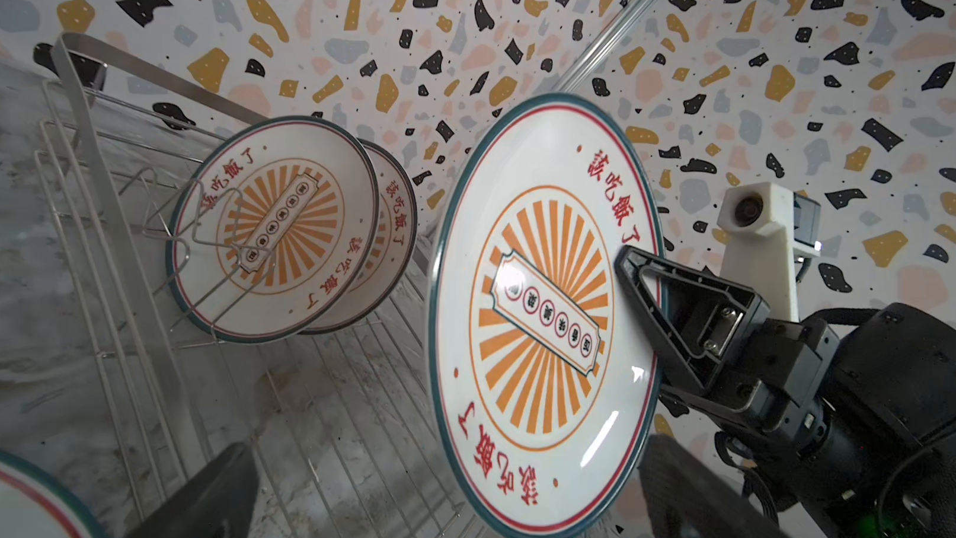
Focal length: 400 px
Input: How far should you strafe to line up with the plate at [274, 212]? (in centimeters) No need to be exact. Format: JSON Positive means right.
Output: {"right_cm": -14}
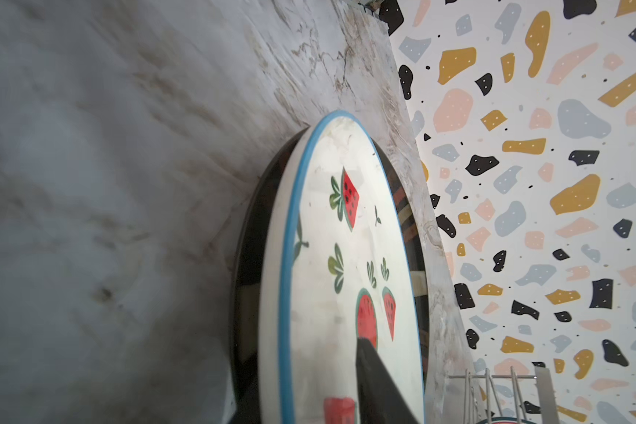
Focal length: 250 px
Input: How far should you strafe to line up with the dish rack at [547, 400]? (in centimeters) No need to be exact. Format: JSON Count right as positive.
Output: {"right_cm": 24}
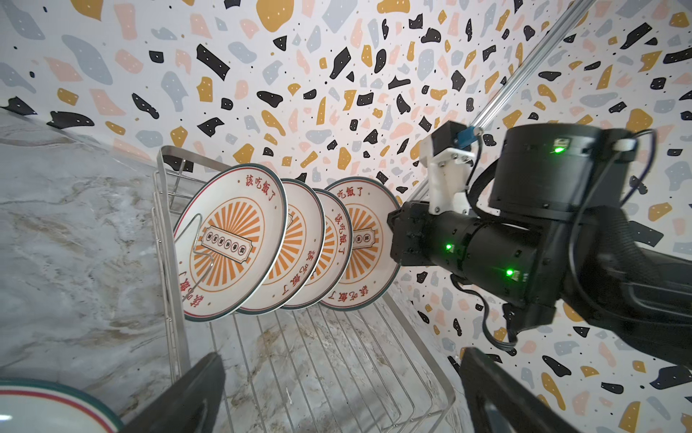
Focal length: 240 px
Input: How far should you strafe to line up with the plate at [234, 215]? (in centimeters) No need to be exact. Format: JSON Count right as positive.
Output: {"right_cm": -13}
